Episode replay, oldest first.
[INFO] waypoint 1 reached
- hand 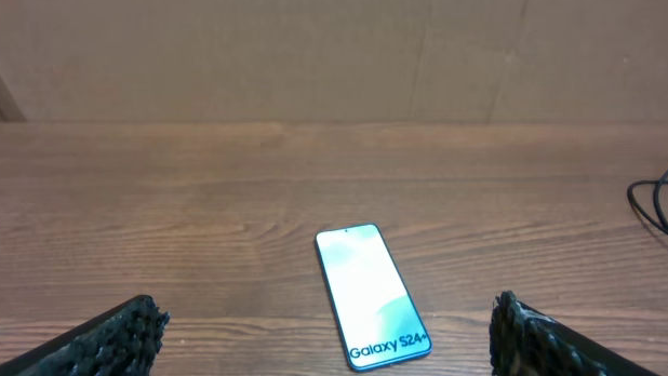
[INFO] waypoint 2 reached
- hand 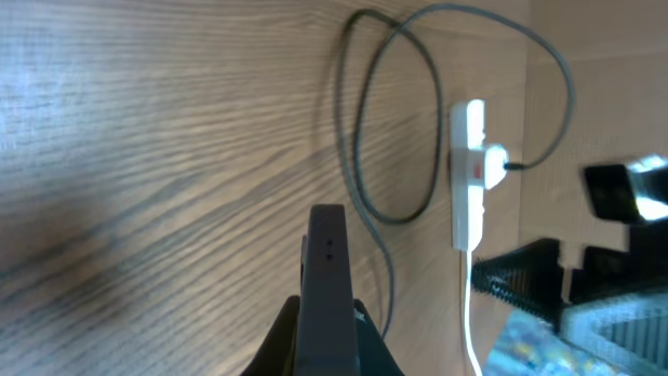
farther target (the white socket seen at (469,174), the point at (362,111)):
The white socket seen at (469,174).
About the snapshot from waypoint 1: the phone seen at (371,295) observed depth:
33.9cm.
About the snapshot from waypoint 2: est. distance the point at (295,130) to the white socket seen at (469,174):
27.6cm.
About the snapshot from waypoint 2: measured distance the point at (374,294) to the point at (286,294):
12.6cm.
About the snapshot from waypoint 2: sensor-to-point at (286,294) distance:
25.8cm.
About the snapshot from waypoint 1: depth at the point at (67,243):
39.1cm.
